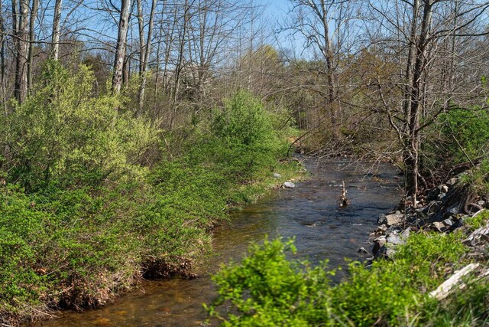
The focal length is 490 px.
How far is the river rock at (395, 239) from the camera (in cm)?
847.7
